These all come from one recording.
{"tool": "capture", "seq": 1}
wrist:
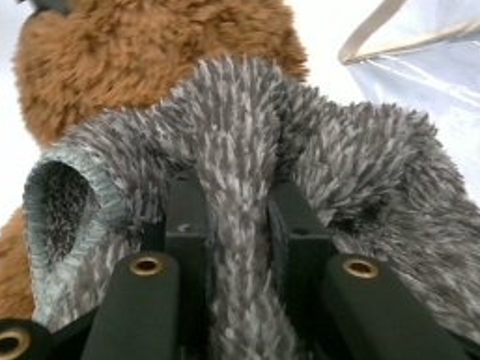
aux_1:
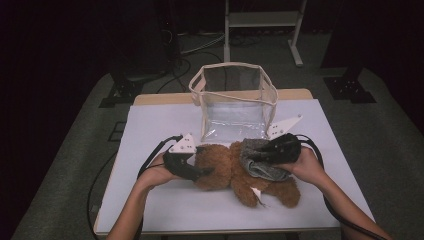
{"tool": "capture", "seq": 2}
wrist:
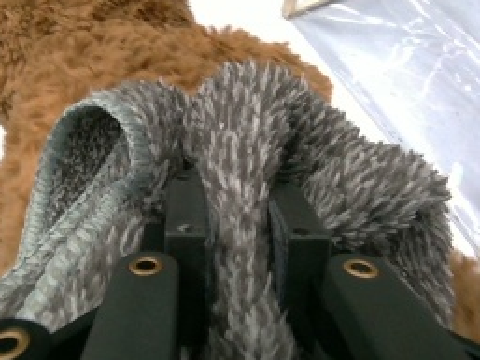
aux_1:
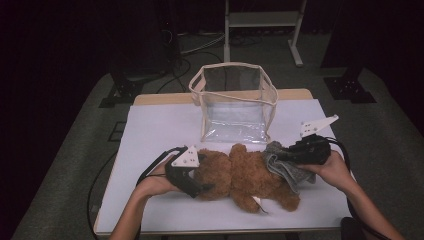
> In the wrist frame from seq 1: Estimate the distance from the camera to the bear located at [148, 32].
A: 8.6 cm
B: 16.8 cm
B: 16.8 cm
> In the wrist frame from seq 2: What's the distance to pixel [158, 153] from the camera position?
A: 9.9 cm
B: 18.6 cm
A: 9.9 cm
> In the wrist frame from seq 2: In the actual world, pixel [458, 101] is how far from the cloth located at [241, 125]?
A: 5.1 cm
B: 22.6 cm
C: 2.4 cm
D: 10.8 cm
B: 22.6 cm
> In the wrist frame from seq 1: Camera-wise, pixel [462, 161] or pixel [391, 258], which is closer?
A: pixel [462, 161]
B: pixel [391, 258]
B: pixel [391, 258]
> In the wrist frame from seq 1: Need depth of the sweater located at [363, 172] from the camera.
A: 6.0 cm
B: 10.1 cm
B: 10.1 cm
